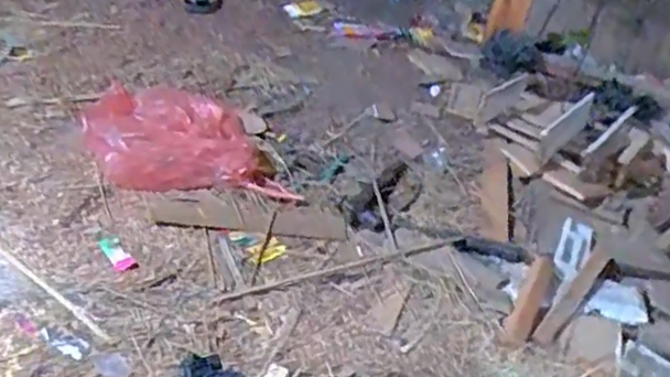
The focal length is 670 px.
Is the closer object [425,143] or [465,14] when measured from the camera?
[425,143]

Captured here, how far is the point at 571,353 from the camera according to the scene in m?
1.109

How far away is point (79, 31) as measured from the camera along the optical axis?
154.3 centimetres

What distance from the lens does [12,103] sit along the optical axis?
1.341m

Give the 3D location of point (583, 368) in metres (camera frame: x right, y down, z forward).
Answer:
(0.400, 0.290, 1.080)

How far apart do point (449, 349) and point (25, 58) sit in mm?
1082

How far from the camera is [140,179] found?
1.266 m

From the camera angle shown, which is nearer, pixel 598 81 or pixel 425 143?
pixel 425 143

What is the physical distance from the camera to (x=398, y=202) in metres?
1.380

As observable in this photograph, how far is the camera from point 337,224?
4.255ft

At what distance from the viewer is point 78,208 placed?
3.962ft

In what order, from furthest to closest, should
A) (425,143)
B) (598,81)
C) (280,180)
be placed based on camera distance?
(598,81) → (425,143) → (280,180)

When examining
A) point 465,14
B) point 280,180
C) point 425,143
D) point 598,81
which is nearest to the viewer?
point 280,180

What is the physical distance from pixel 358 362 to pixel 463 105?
0.766 metres

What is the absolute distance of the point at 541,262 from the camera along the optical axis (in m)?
1.267

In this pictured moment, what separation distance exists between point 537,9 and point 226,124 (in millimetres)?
1024

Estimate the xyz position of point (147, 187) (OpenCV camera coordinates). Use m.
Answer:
(-0.355, -0.001, 1.268)

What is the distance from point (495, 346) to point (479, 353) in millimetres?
29

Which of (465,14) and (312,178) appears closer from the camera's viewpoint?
(312,178)

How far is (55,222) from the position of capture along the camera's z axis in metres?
1.174

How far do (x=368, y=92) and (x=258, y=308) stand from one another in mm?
747

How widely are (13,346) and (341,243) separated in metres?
0.573

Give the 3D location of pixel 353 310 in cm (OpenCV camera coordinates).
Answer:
(3.2, 21.2, 116.9)
